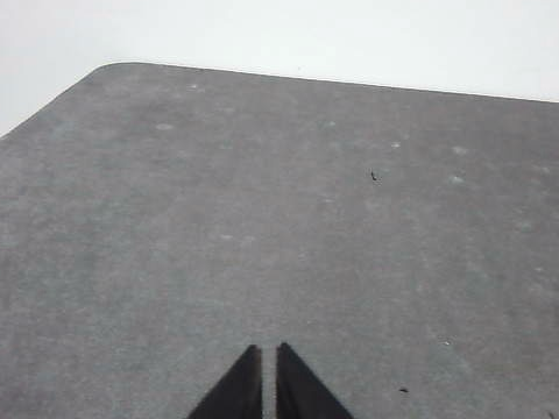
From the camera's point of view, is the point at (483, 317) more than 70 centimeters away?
No
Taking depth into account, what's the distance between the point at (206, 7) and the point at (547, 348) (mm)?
Close to 565 millimeters.
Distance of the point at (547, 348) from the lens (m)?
Close to 0.305 meters.
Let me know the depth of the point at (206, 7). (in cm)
The point at (206, 7) sits about 68.5 centimeters away.
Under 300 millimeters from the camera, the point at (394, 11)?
No
